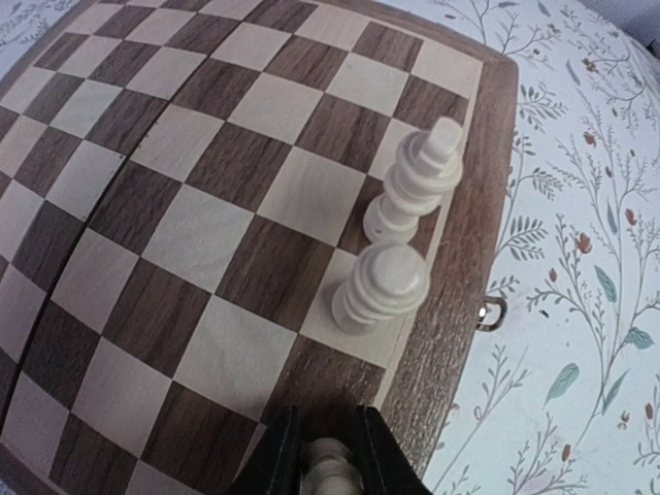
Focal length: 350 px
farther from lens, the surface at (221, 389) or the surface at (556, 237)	surface at (556, 237)
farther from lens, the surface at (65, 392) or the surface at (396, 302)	surface at (65, 392)
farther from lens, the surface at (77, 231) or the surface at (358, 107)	surface at (358, 107)
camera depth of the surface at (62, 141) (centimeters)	12.2
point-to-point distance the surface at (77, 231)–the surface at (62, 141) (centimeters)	4.9
